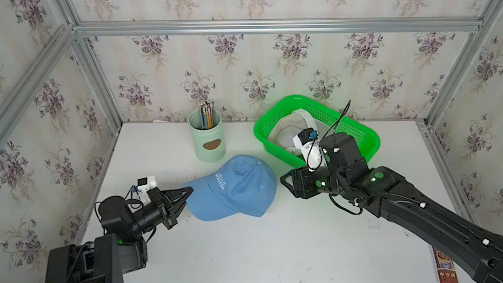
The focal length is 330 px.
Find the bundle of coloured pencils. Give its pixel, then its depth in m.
(207, 109), 1.025 m
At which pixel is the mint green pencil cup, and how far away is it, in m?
(210, 144), 1.034 m
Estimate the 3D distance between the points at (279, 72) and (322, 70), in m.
0.148
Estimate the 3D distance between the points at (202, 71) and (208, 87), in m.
0.067
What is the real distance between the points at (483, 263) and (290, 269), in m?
0.519
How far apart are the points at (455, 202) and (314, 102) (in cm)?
56.0
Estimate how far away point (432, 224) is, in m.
0.502
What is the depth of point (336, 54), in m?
1.082
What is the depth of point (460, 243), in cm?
47.1
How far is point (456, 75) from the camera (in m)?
1.093
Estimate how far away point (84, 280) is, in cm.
50.4
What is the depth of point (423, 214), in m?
0.514
